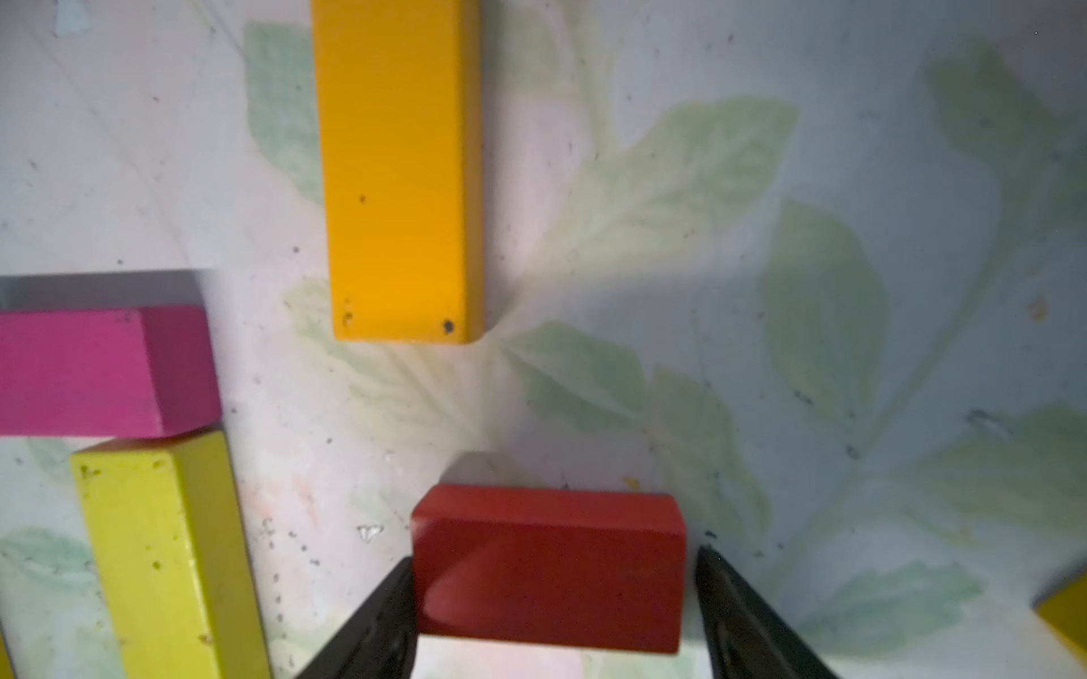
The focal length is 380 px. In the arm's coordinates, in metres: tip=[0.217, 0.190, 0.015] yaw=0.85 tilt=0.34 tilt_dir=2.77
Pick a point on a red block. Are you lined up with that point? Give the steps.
Red block: at (551, 566)
Where the gripper would land: (563, 566)
Error right in the picture ≈ -0.002 m
Error up in the picture ≈ 0.009 m
Picture right, in the arm's axes = (cos(yaw), sin(yaw)) = (cos(0.85), sin(0.85)) = (0.660, 0.751)
Picture up, in the arm's axes = (-sin(yaw), cos(yaw)) = (-0.751, 0.660)
Move = error right * picture right + error up * picture up = -0.002 * (0.660, 0.751) + 0.009 * (-0.751, 0.660) = (-0.008, 0.004) m
Target = tip + move = (0.217, 0.190) + (-0.008, 0.004) = (0.209, 0.194) m
Distance to move = sqrt((-0.008)^2 + 0.004^2) = 0.009 m
Lined up (within 0.02 m)? 0.009 < 0.02, so yes
